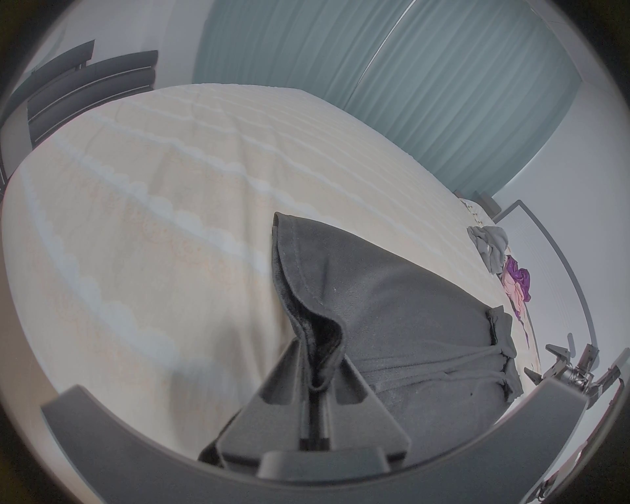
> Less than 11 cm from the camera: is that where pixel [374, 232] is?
no
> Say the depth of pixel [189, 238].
In camera coordinates, pixel [189, 238] has a depth of 9.7 cm.
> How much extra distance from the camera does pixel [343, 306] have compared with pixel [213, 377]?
In this image, pixel [343, 306] is behind pixel [213, 377] by roughly 5.5 cm.
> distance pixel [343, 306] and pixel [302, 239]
Going straight from pixel [343, 306] to pixel [302, 239] covers 6.0 cm.
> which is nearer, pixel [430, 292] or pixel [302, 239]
From the camera's viewpoint, the closer of pixel [430, 292] and pixel [302, 239] is pixel [302, 239].
